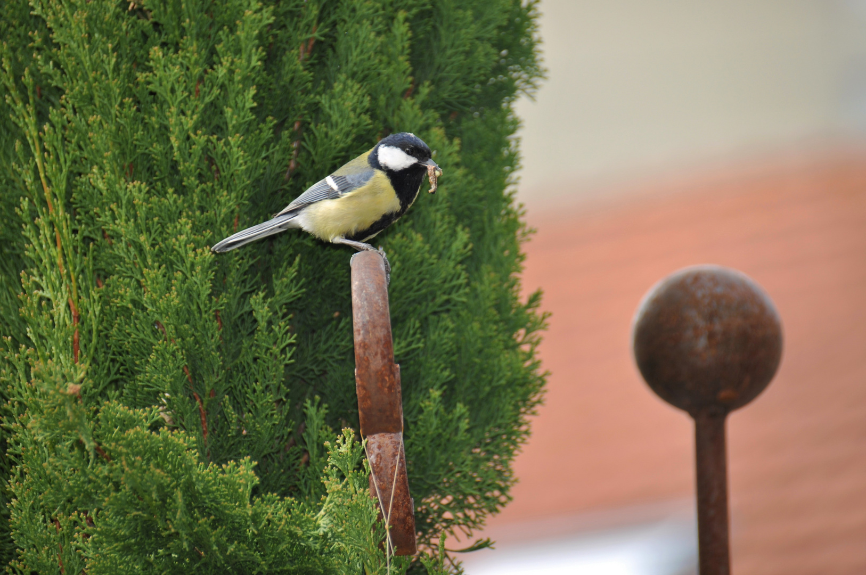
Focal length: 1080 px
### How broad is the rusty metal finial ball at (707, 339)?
8.0 centimeters

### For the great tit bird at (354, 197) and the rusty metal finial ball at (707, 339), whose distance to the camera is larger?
the great tit bird

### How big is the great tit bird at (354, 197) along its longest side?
14.3 centimeters

